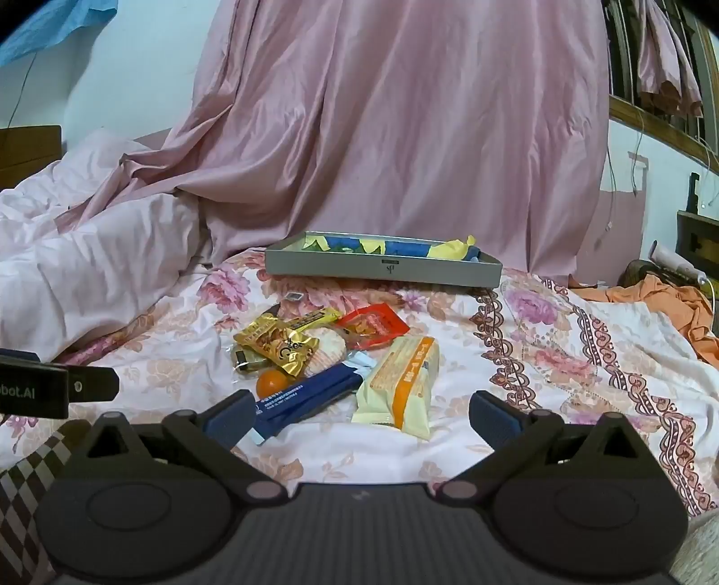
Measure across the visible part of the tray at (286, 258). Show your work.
Physical size ≈ 34.1 cm
Edge pixels: (266, 251), (502, 266)
Size in pixels = sqrt((502 - 266)^2 + (266 - 251)^2) = 236 px
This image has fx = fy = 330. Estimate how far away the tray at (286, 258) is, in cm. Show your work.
Depth = focal length * physical size / size in pixels = 330 * 34.1 / 236 = 47.7 cm
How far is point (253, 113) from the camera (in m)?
0.638
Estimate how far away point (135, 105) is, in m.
0.769
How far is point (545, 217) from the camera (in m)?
0.733
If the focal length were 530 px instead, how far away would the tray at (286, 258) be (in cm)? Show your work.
Depth = focal length * physical size / size in pixels = 530 * 34.1 / 236 = 76.6 cm
